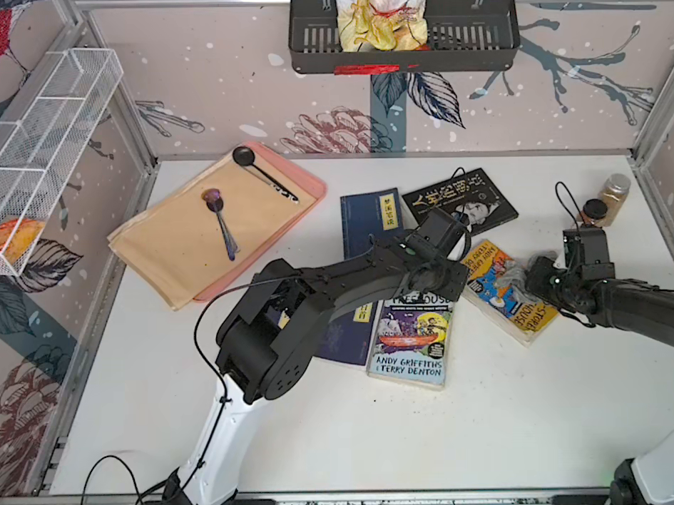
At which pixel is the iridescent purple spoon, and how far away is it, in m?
(212, 197), 1.146 m
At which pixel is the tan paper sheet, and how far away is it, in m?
(176, 247), 1.068 m
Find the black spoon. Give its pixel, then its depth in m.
(244, 156), 1.220 m
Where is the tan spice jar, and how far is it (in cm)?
(613, 191), 103.2 cm
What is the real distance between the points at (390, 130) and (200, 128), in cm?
45.1
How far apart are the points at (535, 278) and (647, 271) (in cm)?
31.4
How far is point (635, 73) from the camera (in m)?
1.141
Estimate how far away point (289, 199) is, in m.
1.139
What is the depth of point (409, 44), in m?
0.917
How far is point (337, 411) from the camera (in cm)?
86.1
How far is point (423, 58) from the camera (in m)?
0.921
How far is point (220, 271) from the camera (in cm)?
102.5
